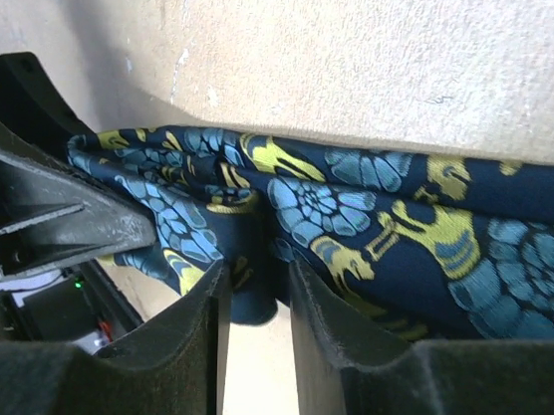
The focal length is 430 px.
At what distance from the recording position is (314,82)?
0.400 feet

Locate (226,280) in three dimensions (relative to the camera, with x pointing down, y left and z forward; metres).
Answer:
(0.022, 0.015, 0.129)

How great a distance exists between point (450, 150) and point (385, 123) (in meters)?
0.02

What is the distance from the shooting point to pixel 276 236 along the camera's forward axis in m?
0.14

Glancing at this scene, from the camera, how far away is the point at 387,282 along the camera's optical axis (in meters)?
0.11

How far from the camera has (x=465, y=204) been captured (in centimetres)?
9.5

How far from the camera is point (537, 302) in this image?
85 millimetres

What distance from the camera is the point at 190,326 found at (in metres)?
0.09

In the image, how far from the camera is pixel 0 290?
1.329 ft

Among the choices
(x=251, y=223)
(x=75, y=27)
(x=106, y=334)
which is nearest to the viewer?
(x=251, y=223)

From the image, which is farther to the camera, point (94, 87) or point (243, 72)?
point (94, 87)

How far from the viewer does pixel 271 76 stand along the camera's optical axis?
0.14 m

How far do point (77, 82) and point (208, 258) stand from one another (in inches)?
7.37

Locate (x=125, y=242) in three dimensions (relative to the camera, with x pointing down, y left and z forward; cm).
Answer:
(1.5, 6.6, 18.5)

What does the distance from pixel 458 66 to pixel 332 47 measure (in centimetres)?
3.5

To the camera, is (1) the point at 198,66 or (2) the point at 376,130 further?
(1) the point at 198,66

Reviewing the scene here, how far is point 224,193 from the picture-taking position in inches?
6.10

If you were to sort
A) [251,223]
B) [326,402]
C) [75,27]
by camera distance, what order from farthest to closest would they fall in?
[75,27] > [251,223] > [326,402]

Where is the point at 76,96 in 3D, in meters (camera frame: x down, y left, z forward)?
(-0.075, 0.135, 0.287)

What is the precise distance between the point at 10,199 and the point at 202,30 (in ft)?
0.40

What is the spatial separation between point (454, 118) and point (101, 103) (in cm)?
22.1

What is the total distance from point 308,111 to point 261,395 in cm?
16.6

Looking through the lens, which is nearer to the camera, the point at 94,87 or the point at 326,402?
the point at 326,402
